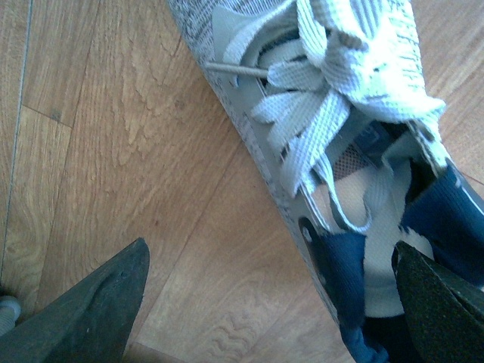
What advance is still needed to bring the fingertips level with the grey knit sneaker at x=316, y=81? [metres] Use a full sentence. Counting only the direction the gripper points, the grey knit sneaker at x=316, y=81 is ahead of the jaw tips by 0.008 m.
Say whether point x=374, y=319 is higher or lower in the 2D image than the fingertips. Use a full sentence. In the 2D image, point x=374, y=319 appears lower than the fingertips.
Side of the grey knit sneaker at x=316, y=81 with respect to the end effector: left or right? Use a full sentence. With the gripper as reference, the grey knit sneaker at x=316, y=81 sits to the right.
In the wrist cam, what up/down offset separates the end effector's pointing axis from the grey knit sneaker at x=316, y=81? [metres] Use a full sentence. In the eye-in-hand camera, the up/down gap between the gripper's aim and the grey knit sneaker at x=316, y=81 is 0.053 m up.
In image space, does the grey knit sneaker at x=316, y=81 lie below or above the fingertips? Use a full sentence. In the frame, the grey knit sneaker at x=316, y=81 is above the fingertips.
